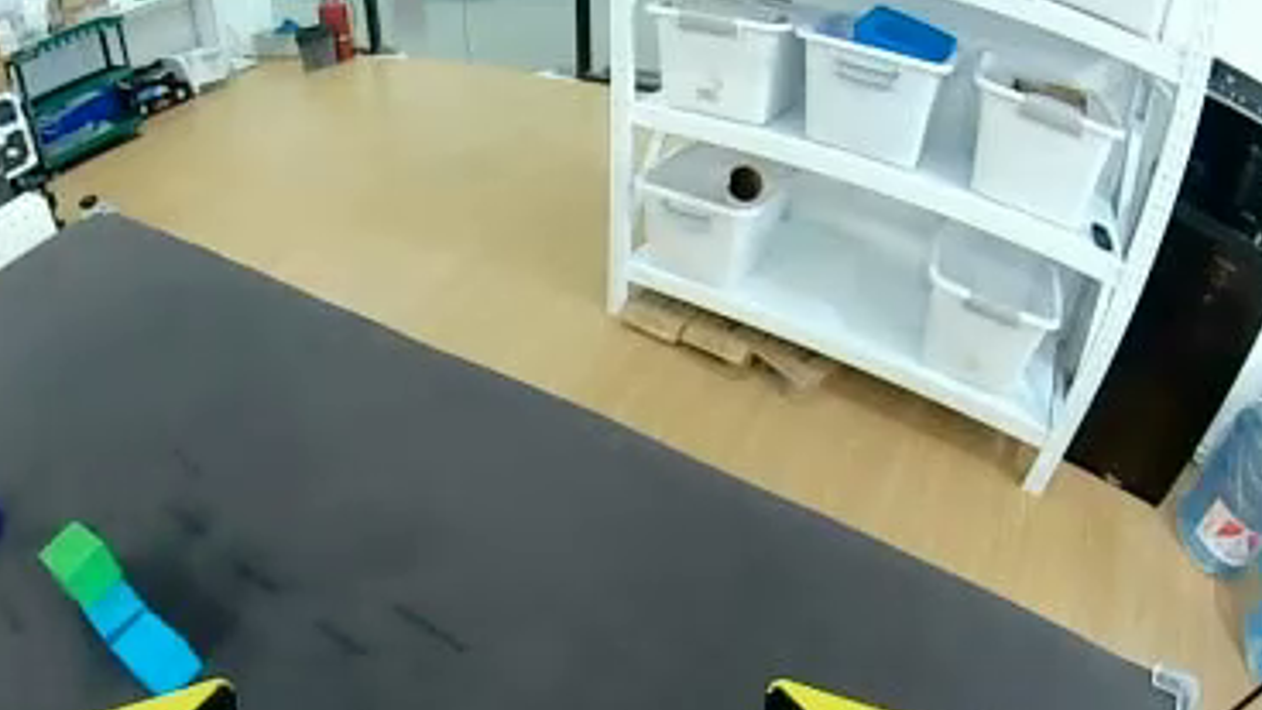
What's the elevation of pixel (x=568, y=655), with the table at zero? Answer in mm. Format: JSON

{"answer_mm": 0}

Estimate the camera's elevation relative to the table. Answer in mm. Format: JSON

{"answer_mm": 316}

